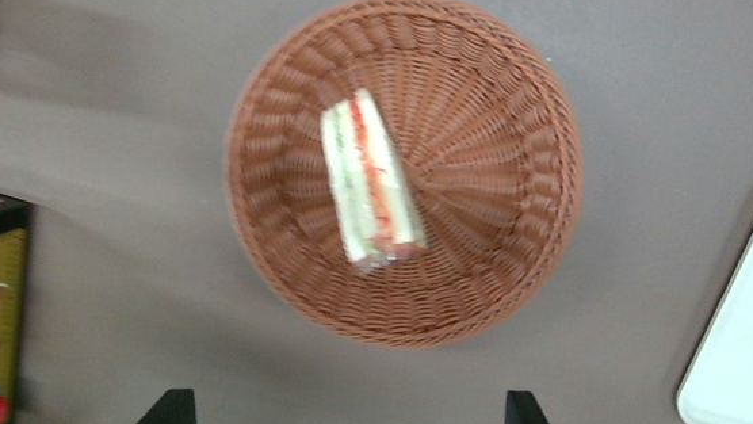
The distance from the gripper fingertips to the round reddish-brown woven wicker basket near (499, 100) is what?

roughly 346mm

